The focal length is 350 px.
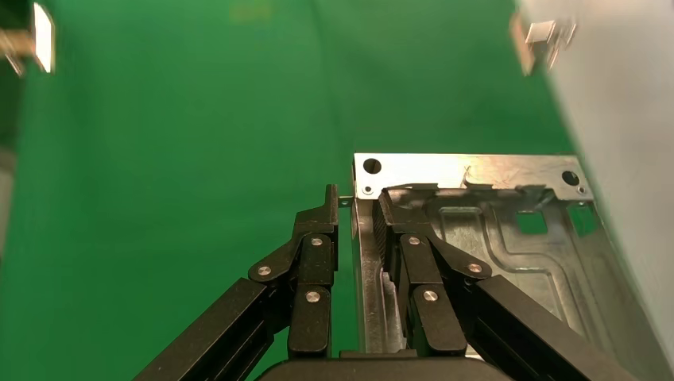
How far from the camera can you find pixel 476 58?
0.380m

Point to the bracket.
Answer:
(509, 237)
